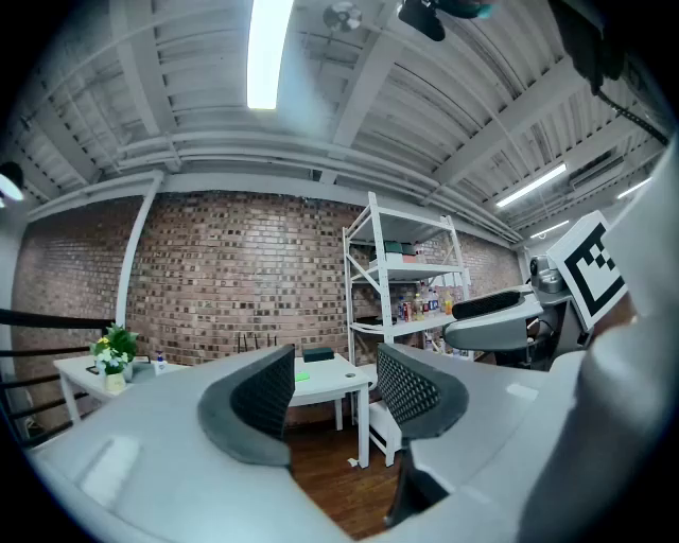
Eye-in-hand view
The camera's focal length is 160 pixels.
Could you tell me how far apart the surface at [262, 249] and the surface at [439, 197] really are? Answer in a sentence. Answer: From the surface at [262, 249] to the surface at [439, 197] it is 254.3 cm.
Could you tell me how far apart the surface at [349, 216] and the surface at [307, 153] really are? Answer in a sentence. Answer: From the surface at [349, 216] to the surface at [307, 153] it is 81.5 cm.
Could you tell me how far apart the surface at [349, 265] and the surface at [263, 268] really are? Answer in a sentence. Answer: From the surface at [349, 265] to the surface at [263, 268] it is 79.5 cm.
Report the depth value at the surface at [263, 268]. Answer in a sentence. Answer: Measured from the camera, the surface at [263, 268] is 132.8 cm away.
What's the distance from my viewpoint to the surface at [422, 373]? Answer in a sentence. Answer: Relative to the camera, the surface at [422, 373] sits at a depth of 6.8 cm.
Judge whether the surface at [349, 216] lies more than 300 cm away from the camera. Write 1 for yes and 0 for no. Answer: 0
